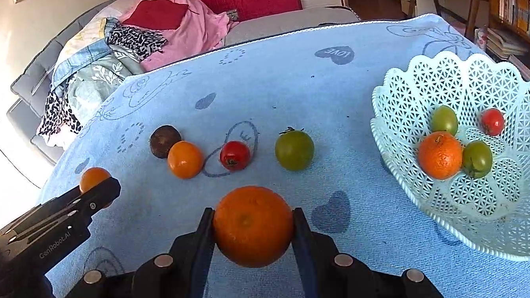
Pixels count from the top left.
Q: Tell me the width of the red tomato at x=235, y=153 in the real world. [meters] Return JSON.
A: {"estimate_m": 0.029}
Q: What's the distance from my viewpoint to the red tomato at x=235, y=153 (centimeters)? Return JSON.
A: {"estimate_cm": 22.5}
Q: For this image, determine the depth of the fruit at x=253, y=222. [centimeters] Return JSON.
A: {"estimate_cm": 9.8}
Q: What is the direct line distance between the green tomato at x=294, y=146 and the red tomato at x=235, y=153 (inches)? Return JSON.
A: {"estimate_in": 2.2}
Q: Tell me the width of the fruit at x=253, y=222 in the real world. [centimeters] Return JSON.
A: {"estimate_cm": 3.5}
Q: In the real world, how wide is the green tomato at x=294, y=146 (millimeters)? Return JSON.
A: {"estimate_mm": 33}
